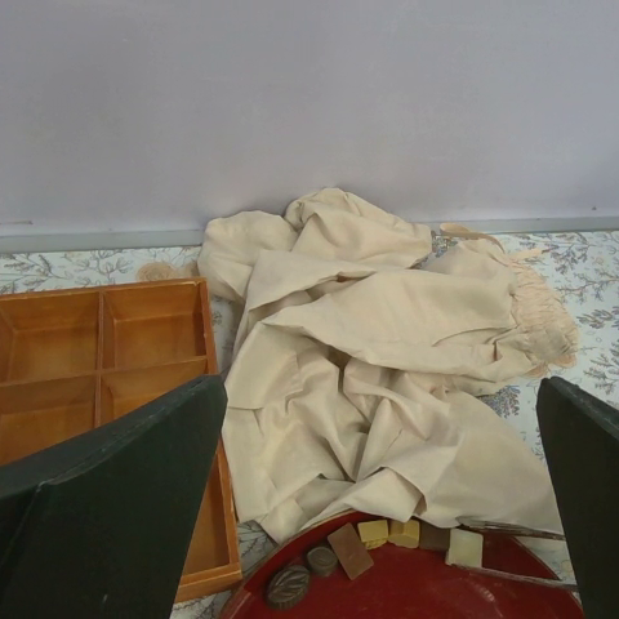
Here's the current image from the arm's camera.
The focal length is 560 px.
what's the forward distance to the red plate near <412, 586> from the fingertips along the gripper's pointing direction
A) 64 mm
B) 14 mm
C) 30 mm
C)
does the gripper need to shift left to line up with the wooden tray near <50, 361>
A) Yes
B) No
A)
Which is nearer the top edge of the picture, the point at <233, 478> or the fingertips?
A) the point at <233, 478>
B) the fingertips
B)
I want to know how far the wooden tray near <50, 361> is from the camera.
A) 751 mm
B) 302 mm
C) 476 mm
C)
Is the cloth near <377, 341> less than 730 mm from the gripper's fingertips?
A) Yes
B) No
A)
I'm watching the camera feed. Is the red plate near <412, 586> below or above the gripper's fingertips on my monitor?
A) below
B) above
A)
